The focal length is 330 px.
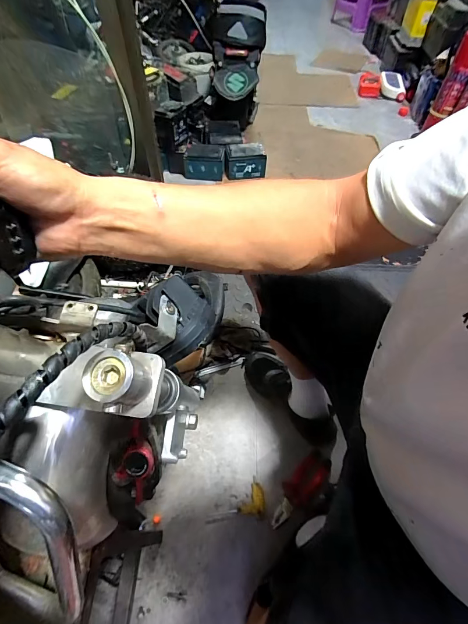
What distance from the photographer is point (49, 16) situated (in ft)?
4.328

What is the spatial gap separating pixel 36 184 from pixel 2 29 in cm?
141.6

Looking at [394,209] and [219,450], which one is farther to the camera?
[219,450]

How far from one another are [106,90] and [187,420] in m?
1.226

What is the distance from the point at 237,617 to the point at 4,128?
146.3 centimetres

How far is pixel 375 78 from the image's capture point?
1845 millimetres

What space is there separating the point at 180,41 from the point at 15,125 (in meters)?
1.375

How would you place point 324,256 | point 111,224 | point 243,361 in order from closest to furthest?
1. point 111,224
2. point 324,256
3. point 243,361

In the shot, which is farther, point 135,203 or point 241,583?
point 241,583

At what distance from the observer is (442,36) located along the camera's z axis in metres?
1.531

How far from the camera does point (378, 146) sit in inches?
64.21

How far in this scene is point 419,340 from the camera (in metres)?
0.306

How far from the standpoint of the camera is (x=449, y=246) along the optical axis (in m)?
0.272

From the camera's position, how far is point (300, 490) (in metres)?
0.743

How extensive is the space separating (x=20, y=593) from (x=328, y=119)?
1948 mm

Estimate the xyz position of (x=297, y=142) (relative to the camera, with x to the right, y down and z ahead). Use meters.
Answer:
(0.297, -0.789, 1.525)

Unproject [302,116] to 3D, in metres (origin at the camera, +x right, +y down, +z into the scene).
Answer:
(0.363, -1.038, 1.733)

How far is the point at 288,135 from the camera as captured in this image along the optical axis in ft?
5.024

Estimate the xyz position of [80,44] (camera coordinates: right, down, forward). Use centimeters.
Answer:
(-74.4, -129.7, 158.6)

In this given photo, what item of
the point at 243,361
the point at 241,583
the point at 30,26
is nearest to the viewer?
the point at 241,583

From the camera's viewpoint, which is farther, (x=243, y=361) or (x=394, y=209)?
(x=243, y=361)

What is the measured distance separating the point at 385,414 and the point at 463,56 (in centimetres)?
163.7

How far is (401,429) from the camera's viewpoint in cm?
33.0
